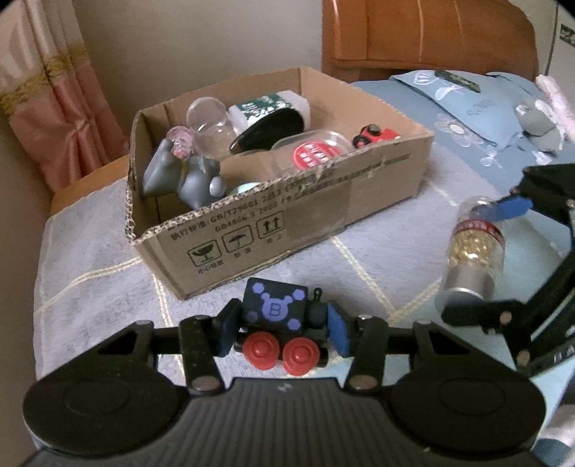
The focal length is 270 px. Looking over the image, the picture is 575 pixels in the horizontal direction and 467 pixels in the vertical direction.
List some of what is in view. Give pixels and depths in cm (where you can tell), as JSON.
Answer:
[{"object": "small black toy train", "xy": [278, 323], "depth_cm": 13.6}, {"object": "open cardboard box", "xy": [323, 212], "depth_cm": 19.7}, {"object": "wooden headboard", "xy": [431, 32]}, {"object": "grey checked cloth", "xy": [90, 251], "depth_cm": 22.5}, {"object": "pink curtain", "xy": [47, 89]}, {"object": "grey figurine", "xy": [187, 176], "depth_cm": 19.2}]

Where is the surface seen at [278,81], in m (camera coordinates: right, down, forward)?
(-0.009, -0.232, 0.339)

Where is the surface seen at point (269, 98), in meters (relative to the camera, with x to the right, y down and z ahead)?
(-0.019, -0.174, 0.292)

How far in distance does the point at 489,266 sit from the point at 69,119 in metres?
0.704

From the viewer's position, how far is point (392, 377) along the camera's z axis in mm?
154

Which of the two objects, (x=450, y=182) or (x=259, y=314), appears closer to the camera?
(x=259, y=314)

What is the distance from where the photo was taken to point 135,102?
681 millimetres

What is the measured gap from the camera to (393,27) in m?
0.609

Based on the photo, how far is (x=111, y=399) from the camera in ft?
0.151

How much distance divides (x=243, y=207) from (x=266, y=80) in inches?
10.68

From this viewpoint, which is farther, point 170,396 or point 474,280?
point 474,280

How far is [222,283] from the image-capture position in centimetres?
20.0

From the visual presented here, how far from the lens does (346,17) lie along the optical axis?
0.557 metres

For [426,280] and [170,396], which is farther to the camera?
[426,280]

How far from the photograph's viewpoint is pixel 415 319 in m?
0.179

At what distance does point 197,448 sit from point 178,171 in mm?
185

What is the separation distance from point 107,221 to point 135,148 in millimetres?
93

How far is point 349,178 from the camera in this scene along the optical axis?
184 mm
